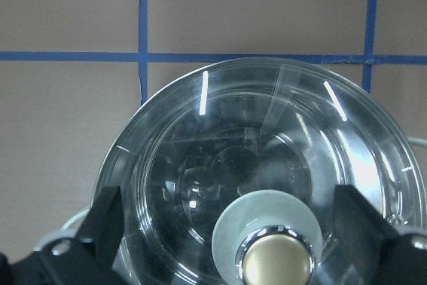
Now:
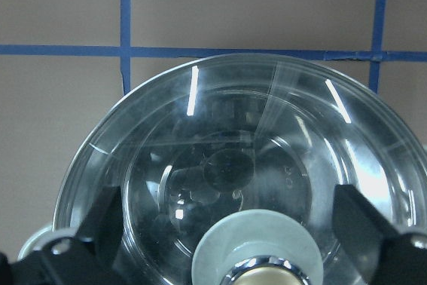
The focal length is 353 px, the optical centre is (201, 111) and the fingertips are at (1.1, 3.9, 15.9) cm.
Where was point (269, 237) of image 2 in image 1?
[277, 213]
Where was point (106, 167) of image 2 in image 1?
[132, 164]
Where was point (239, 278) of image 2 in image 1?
[252, 246]
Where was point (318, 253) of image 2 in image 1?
[318, 227]
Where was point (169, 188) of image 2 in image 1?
[182, 182]
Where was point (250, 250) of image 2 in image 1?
[261, 222]
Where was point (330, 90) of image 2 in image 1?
[327, 89]
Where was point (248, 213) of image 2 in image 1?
[258, 193]
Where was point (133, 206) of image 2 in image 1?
[153, 198]
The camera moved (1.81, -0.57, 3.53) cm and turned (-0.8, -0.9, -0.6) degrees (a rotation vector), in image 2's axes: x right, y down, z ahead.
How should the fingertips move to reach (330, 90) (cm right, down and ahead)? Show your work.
In image 1: (327, 89)
Lens distortion: small
Without the rotation = (327, 89) rotated by (0.8, 0.9, 0.6) degrees = (334, 85)
Shift in y = 85 - 90 = -5 px, too small to triangulate
Depth by eye ≈ 22.1 cm
Right of the camera = (x - centre x) × depth / focal length = (330 - 201) × 22.1 / 353 = 8.1 cm
Down from the camera = (y - centre y) × depth / focal length = (90 - 111) × 22.1 / 353 = -1.3 cm
From the fingertips = (right, down, depth) - fingertips = (8.1, -1.3, 22.1) - (1.1, 3.9, 15.9) = (7.0, -5.2, 6.2) cm
Is that point where the fingertips would close? no
